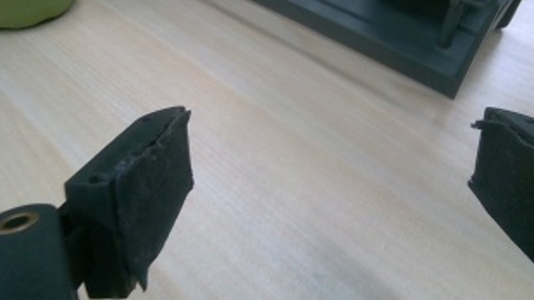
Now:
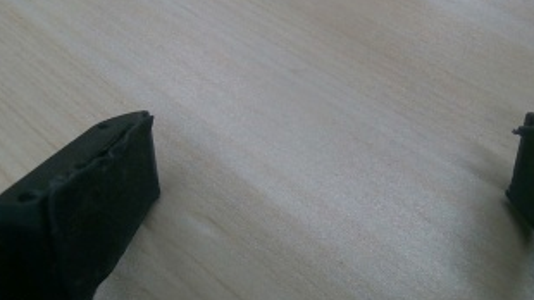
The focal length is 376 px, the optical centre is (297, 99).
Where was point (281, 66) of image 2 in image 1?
[304, 269]
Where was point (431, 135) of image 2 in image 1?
out of view
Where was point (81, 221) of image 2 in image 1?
on the gripper
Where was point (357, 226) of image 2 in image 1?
out of view
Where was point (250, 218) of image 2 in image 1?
out of view
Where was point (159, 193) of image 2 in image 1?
on the gripper
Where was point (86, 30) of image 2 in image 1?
hidden
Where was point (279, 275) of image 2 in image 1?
out of view
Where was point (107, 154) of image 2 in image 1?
on the gripper
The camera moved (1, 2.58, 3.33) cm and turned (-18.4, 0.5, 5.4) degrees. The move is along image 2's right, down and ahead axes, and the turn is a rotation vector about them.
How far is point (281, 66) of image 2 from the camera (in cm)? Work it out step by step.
Match in image 1: (304, 269)
Lens distortion: small
Without the rotation = (304, 269) rotated by (18.4, -0.5, -5.4) degrees = (309, 137)
Shift in y = 137 - 66 = 71 px
Pixels from centre = 137 - 99 = 38 px
Depth = (focal length · move down - pixels from centre · move ahead) / shift = (376 · 2.58 - 38 · 3.33) / 71 = (970.08 - 126.54) / 71 = 843.54 / 71 = 11.9 cm
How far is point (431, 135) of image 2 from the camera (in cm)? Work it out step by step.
Match in image 1: out of view, so can't triangulate
Depth ≈ 10.6 cm
